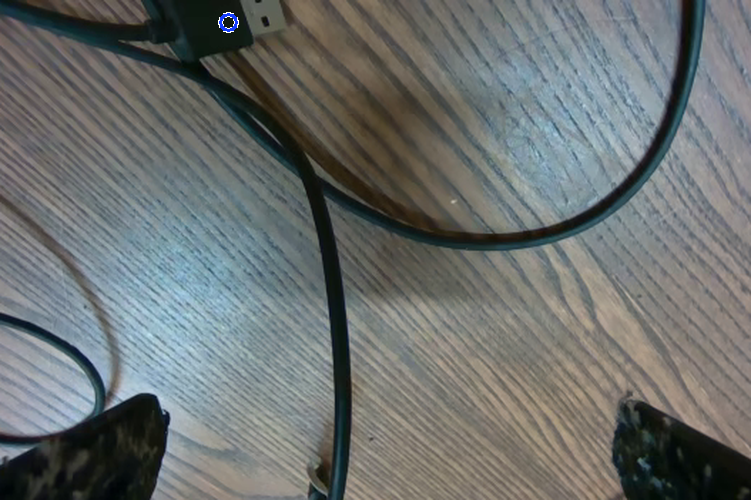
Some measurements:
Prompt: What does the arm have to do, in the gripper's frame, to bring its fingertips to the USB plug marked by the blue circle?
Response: left: 4 cm; up: 7 cm; forward: 6 cm

